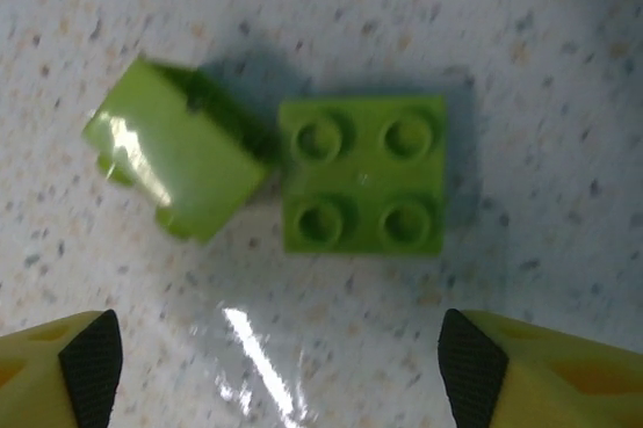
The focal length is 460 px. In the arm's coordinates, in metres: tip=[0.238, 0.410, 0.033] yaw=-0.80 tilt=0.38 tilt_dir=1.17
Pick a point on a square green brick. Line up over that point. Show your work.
Square green brick: pixel (362, 159)
Where the gripper would land: (292, 291)
Error right in the image ~ 0.016 m
Error up in the image ~ 0.036 m
Image right, in the arm's axes = (cos(yaw), sin(yaw)) = (cos(-0.80), sin(-0.80)) = (0.697, -0.717)
Image up, in the arm's axes = (-sin(yaw), cos(yaw)) = (0.717, 0.697)
Move = error right * image right + error up * image up = 0.016 * (0.697, -0.717) + 0.036 * (0.717, 0.697) = (0.037, 0.014) m
Target = tip + move = (0.238, 0.410) + (0.037, 0.014) = (0.275, 0.424) m
Distance to move = sqrt(0.037**2 + 0.014**2) = 0.040 m
Lined up to begin with (within 0.02 m)? 0.040 >= 0.02, so no
